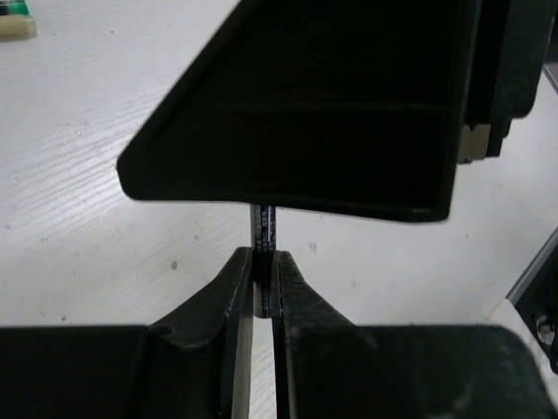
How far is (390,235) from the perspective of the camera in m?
0.34

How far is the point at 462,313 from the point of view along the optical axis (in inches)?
13.87

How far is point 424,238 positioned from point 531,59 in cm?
28.8

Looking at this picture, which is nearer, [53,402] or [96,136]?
[53,402]

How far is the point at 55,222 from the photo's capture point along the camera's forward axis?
0.23 meters

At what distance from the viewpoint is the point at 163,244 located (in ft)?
0.84

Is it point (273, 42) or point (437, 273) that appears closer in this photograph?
point (273, 42)

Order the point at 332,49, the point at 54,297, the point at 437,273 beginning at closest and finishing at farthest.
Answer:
the point at 332,49 → the point at 54,297 → the point at 437,273

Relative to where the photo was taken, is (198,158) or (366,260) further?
(366,260)

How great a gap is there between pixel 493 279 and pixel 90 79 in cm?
39.7

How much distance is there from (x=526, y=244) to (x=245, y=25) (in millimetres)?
444

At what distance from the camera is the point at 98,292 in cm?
23.4

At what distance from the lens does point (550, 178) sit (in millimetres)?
473

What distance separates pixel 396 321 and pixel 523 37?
0.27 m

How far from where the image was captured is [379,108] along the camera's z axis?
82 millimetres

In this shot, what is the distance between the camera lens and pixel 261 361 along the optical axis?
264mm

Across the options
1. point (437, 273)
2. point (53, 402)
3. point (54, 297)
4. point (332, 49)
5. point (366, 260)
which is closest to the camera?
point (53, 402)

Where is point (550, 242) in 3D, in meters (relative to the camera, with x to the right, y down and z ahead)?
(0.312, 0.037, 0.438)

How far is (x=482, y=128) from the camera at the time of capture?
0.09 meters

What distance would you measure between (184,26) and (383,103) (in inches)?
10.95

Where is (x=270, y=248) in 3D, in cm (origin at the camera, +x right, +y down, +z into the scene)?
(-0.3, 1.5, 14.9)

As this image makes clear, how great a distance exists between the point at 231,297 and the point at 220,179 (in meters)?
0.03

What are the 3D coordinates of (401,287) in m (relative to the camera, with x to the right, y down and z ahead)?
(0.106, 0.067, 0.331)
